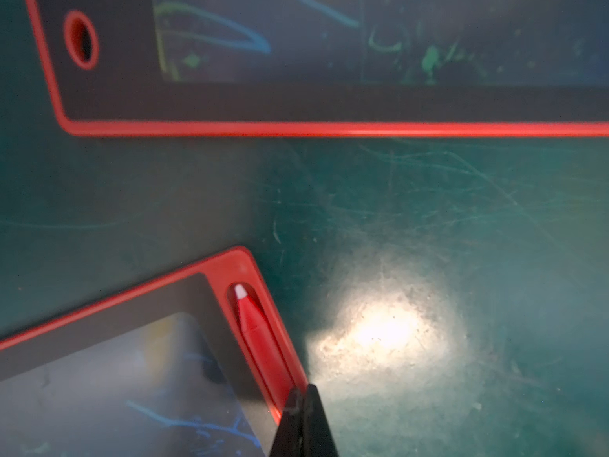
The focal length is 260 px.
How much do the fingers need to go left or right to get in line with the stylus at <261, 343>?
0.6 inches to the left
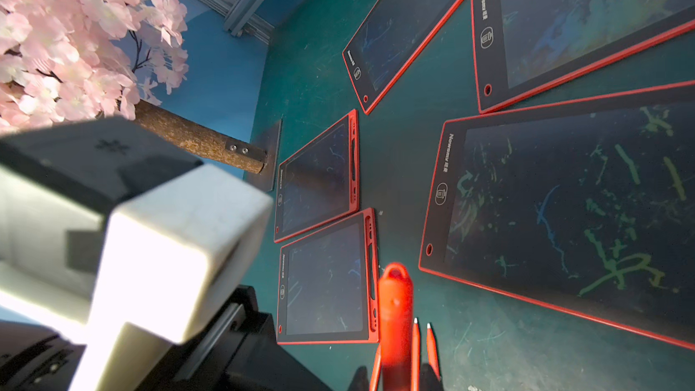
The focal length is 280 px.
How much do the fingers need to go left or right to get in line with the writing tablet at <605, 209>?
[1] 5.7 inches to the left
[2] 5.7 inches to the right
2
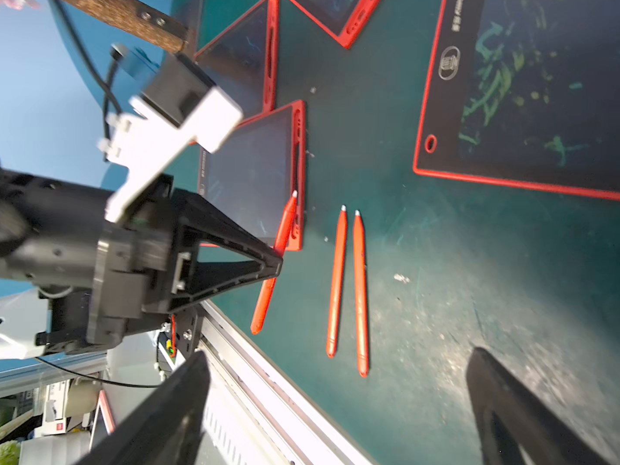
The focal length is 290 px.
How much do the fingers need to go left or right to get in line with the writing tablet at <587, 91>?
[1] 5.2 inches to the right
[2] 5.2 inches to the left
1
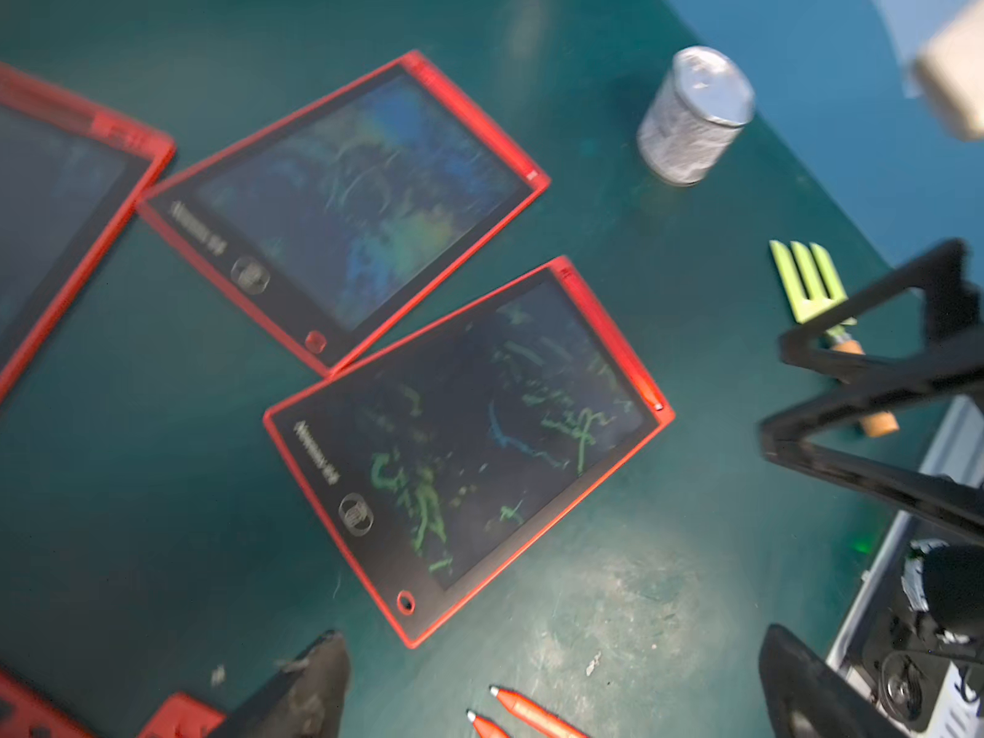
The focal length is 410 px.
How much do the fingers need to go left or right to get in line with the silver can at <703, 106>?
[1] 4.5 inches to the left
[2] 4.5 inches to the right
2
